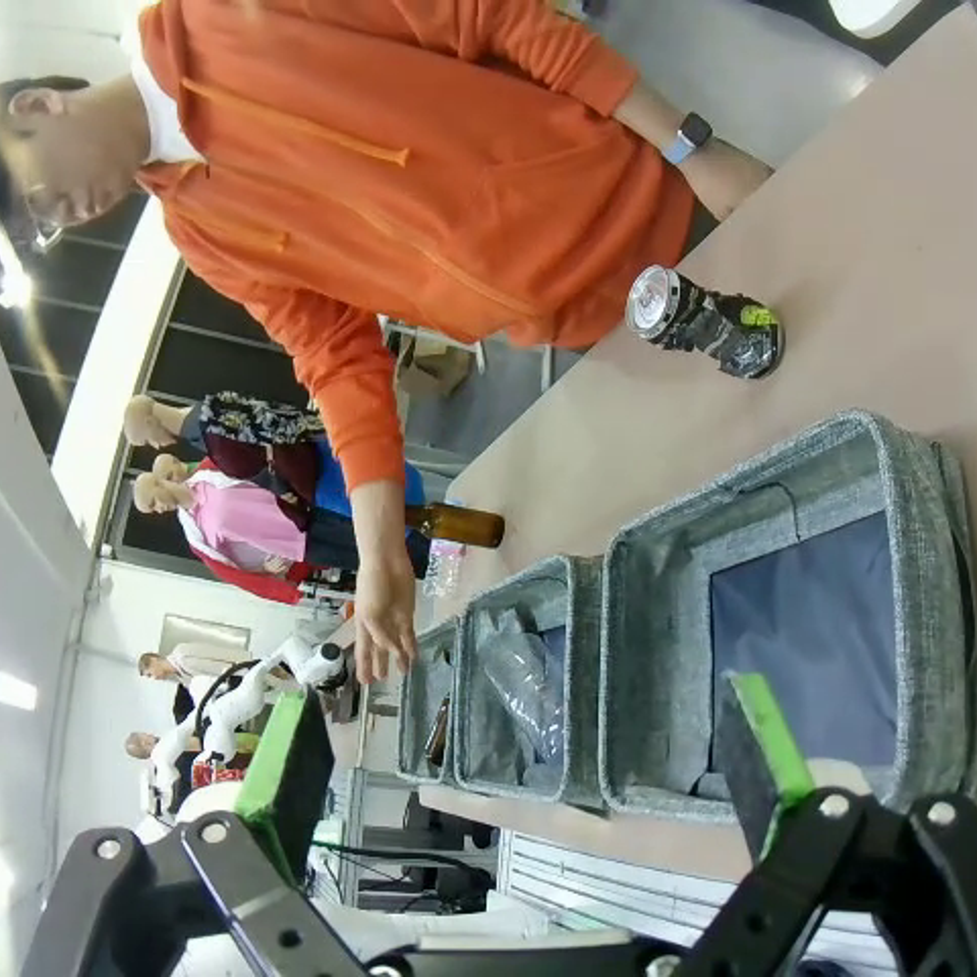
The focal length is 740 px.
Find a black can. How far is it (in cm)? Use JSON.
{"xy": [672, 314], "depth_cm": 51.9}
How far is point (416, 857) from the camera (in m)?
2.320
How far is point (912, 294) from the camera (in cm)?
43.3
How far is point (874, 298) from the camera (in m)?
0.470
